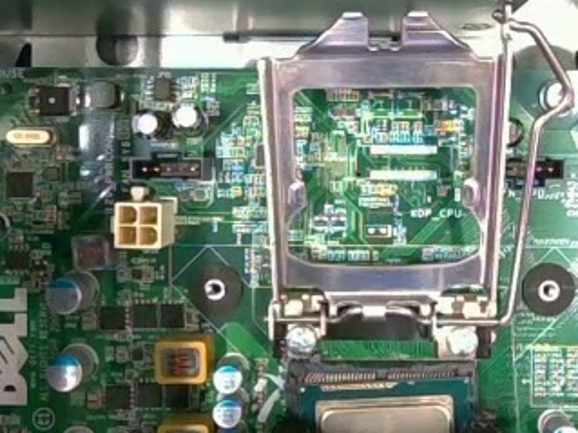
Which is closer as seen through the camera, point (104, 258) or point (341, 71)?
point (341, 71)

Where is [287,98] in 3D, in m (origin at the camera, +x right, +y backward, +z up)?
(0.000, -0.145, 0.024)

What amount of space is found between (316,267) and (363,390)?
0.093 ft

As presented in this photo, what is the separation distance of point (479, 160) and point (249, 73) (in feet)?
0.179

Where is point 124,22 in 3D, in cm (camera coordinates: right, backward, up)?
(-3.5, -15.4, 4.2)

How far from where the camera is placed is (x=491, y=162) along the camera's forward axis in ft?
0.471

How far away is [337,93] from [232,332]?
0.059 m

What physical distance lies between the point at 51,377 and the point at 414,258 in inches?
3.27

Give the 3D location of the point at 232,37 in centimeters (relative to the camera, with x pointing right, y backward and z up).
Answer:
(-1.3, -16.5, 4.2)

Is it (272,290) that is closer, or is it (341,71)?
(341,71)

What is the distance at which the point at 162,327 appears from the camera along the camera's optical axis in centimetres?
16.6

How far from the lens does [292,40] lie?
0.164 m

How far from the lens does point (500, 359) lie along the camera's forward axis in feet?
0.529

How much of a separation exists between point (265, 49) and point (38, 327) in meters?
0.081

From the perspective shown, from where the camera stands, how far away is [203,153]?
162 mm

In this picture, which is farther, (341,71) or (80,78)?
(80,78)

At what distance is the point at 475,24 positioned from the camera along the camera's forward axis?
0.150 meters

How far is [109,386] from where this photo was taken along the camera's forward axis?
0.167 metres

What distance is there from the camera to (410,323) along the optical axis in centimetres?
15.8

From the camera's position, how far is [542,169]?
0.154 m
